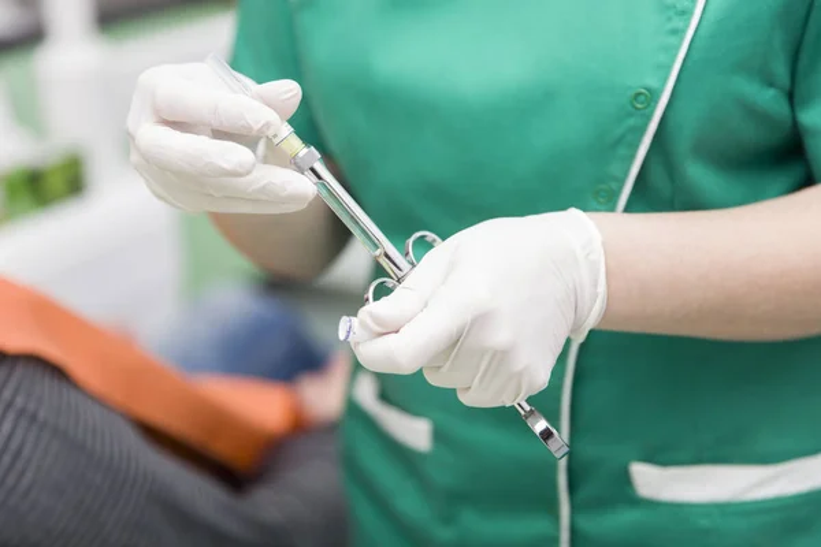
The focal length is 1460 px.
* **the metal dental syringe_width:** 5.2 centimetres
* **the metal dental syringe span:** 25.3 centimetres
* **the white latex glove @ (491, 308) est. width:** 8.1 centimetres
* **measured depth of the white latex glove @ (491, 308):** 66.0 centimetres
